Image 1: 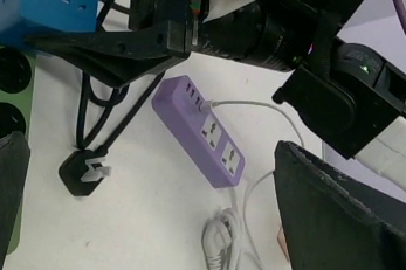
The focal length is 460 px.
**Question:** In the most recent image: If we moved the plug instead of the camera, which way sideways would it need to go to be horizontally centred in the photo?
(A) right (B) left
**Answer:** A

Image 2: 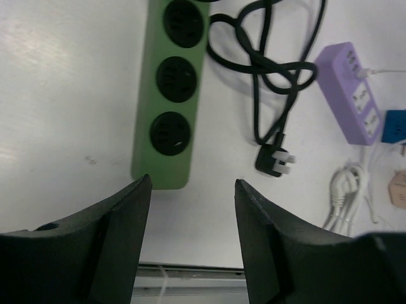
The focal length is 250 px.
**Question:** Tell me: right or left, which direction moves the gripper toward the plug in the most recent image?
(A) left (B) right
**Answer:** B

